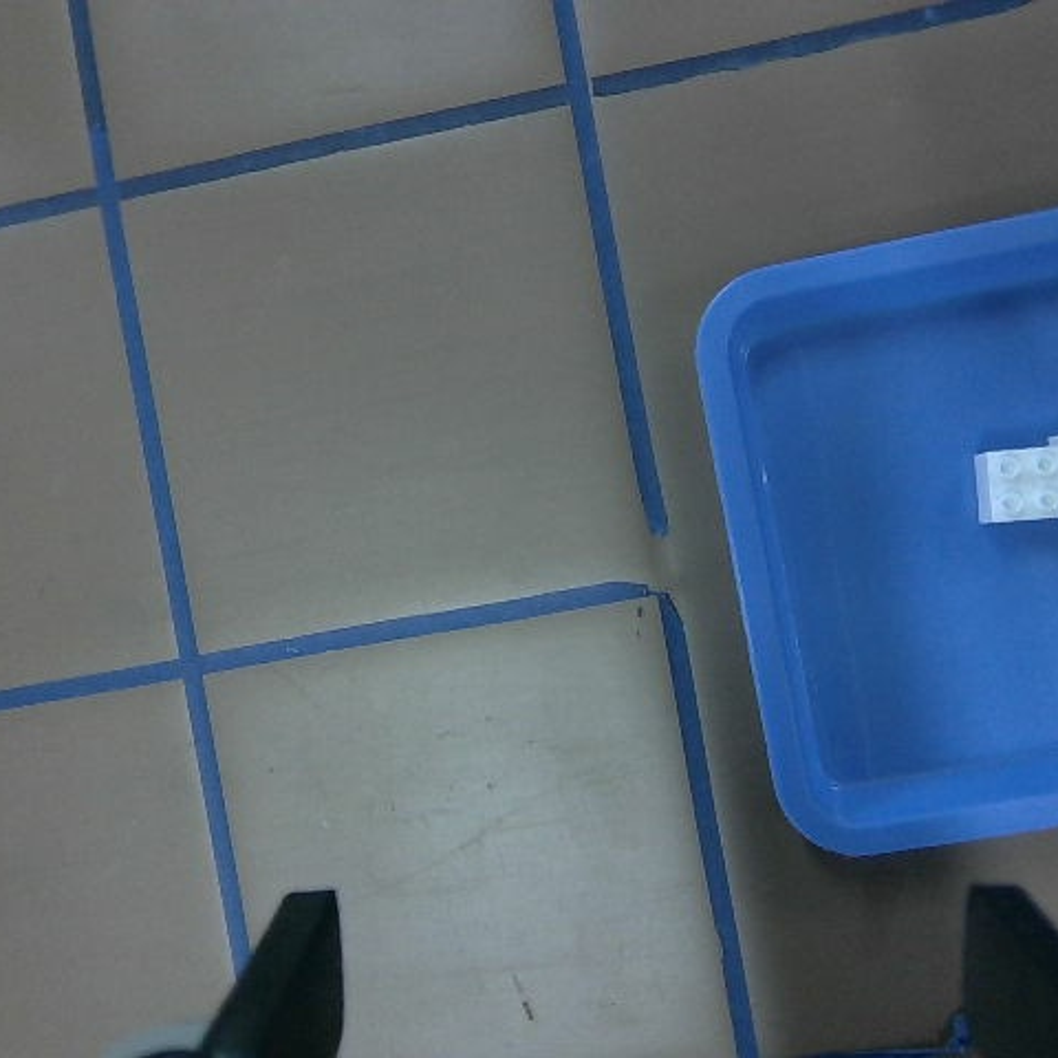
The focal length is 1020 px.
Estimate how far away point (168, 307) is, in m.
0.512
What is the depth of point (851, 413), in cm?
48.4
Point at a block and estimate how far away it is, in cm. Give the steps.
Pixel: (1021, 479)
Endpoints: (1017, 451), (1023, 519)
Size in pixels = sqrt((1023 - 1017)^2 + (519 - 451)^2) = 68 px
Physical size ≈ 3.1 cm
Distance from the camera = focal length * physical size / size in pixels = 1020 * 3.1 / 68 = 46.5 cm
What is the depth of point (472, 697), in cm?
50.2
